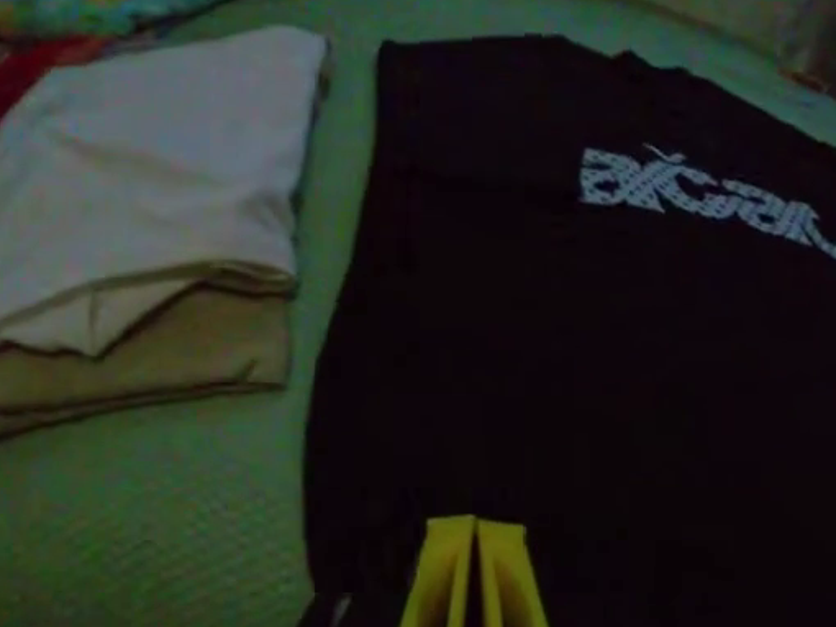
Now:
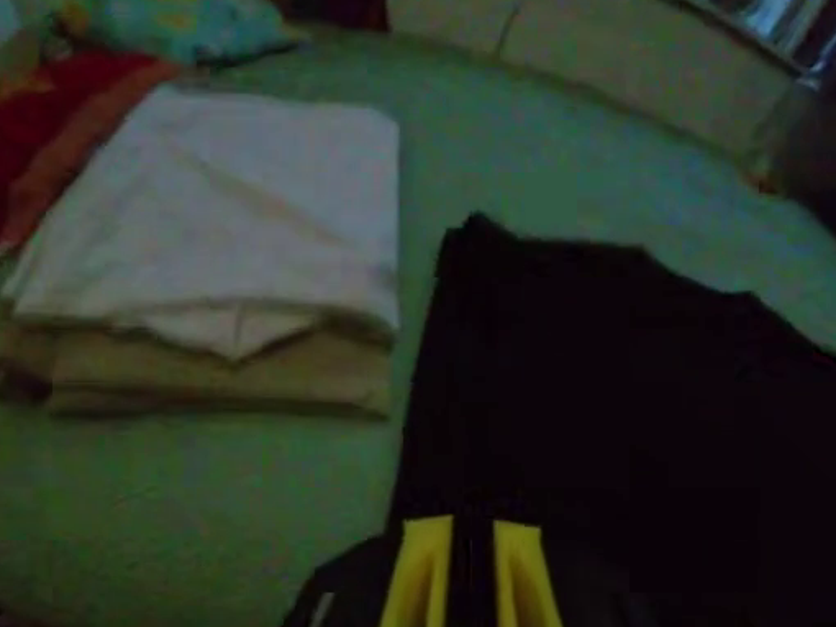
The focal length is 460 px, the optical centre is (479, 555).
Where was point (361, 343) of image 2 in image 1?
[251, 299]
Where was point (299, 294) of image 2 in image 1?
[159, 259]
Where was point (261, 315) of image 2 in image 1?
[119, 294]
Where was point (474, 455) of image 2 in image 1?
[383, 425]
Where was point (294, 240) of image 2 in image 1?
[160, 197]
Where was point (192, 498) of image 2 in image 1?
[82, 515]
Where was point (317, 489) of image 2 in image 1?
[199, 491]
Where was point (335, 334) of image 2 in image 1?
[214, 294]
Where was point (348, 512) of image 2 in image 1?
[233, 516]
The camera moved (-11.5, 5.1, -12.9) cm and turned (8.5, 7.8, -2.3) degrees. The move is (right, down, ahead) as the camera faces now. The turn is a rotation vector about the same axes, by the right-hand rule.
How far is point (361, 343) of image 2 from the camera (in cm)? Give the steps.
Same point in image 1: (251, 299)
Lens distortion: too large to triangulate
Depth by eye ≈ 47.6 cm
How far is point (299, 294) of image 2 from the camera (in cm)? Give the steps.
Same point in image 1: (159, 259)
Lens distortion: too large to triangulate
Depth by eye ≈ 41.2 cm
